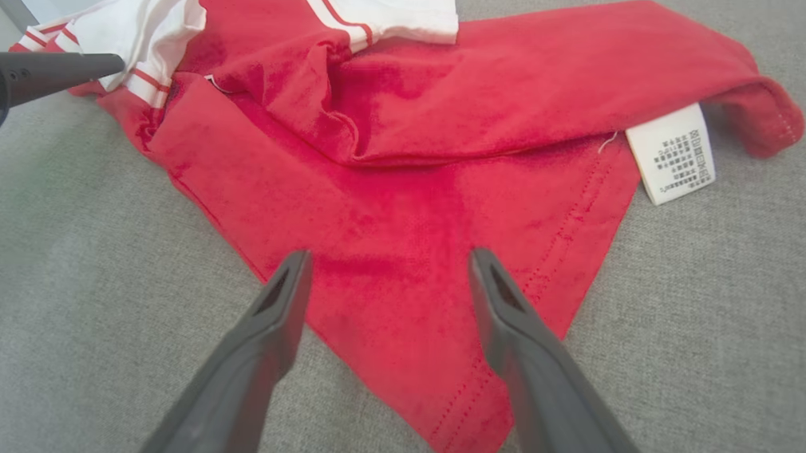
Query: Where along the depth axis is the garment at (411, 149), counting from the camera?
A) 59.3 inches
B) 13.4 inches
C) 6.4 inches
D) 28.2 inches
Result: C) 6.4 inches
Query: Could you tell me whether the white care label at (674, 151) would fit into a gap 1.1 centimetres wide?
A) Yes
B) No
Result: B) No
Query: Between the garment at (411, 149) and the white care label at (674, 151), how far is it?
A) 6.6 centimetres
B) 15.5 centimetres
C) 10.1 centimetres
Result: C) 10.1 centimetres
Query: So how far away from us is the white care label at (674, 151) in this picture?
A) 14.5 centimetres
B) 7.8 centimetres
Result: A) 14.5 centimetres
